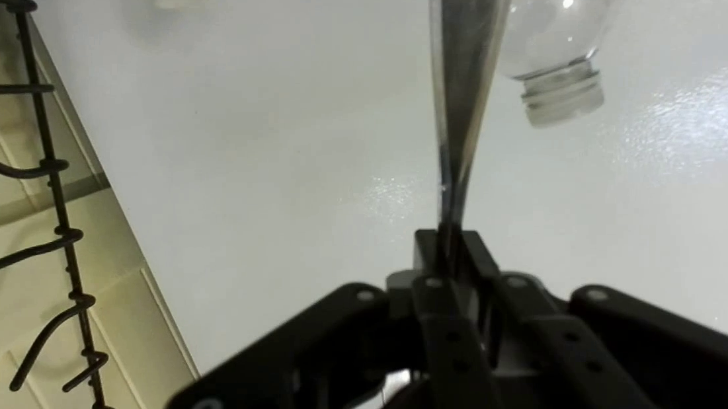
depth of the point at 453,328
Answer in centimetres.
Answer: 10.0
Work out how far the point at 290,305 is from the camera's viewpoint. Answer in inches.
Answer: 18.9
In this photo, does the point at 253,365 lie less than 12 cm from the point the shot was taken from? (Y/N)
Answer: Y
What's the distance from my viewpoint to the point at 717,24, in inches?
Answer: 12.1
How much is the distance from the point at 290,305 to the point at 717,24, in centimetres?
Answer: 40.1
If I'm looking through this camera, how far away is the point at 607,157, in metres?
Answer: 0.353
